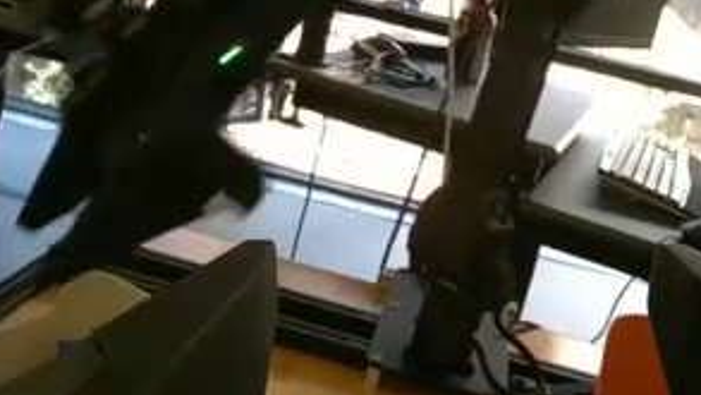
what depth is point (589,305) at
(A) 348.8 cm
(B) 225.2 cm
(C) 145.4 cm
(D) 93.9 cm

(B) 225.2 cm

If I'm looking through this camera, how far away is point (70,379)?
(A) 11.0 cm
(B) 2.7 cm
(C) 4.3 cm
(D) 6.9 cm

(D) 6.9 cm

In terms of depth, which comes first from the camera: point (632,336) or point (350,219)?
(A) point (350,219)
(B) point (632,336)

(B) point (632,336)

